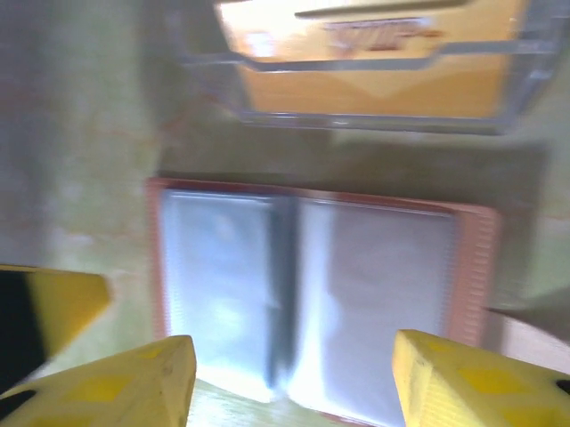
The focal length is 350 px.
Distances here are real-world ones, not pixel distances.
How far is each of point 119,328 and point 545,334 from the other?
0.221 metres

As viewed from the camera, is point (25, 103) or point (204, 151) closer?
point (204, 151)

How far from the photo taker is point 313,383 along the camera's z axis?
155 millimetres

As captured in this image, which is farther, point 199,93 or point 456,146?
point 199,93

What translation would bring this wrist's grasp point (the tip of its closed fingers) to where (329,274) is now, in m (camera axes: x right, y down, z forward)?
(0.015, -0.012, 0.048)

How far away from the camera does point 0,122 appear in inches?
8.77

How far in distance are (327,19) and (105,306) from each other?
0.152 m

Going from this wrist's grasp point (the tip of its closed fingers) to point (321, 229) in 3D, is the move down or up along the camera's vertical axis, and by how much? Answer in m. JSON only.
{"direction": "up", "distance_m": 0.030}

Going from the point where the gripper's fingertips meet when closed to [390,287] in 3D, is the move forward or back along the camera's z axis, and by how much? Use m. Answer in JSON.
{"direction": "forward", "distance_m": 0.038}

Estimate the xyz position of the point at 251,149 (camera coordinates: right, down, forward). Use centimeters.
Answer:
(-1.6, -2.9, 15.7)

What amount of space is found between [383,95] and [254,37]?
1.89 inches

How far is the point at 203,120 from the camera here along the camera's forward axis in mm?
164

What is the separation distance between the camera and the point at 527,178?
11.8 cm

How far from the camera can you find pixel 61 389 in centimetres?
6.5

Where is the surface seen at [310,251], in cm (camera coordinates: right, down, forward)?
(0.9, 1.5, 14.3)

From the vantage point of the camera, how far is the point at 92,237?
0.210 m

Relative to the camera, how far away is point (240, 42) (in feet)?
0.388

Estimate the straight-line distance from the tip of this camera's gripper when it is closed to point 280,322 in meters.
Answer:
0.059

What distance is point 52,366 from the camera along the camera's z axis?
0.255m

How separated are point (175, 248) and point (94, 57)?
11.1cm

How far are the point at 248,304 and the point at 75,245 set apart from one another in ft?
0.438

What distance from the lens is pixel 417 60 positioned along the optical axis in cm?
10.4

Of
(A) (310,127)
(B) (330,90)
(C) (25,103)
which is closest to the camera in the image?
(B) (330,90)

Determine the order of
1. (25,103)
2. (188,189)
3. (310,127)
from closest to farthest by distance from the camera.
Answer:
(310,127), (188,189), (25,103)

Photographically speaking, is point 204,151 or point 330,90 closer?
point 330,90

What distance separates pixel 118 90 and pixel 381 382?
189 millimetres

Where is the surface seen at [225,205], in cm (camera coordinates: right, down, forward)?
(-2.7, -0.4, 15.3)
